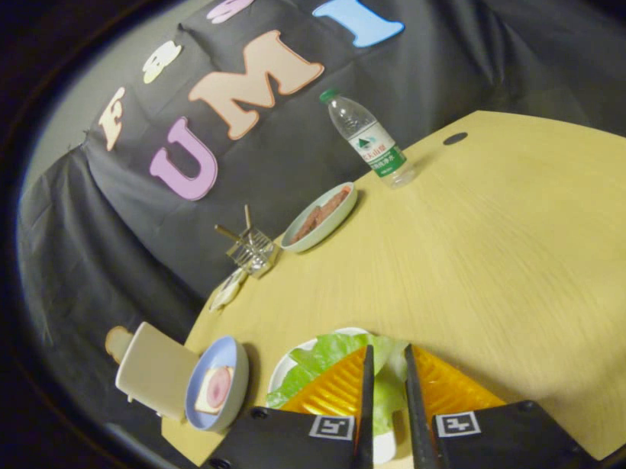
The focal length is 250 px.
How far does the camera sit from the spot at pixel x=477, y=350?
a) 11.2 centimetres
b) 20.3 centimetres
a
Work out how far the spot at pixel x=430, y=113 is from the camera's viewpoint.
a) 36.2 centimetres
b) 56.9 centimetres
b
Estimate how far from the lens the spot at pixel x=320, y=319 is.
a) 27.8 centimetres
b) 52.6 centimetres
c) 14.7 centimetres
a
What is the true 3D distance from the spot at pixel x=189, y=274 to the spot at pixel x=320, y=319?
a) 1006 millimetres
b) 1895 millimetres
a
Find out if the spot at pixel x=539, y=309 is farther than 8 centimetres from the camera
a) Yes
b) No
a
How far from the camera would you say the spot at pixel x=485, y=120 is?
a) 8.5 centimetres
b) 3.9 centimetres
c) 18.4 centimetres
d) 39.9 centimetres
d
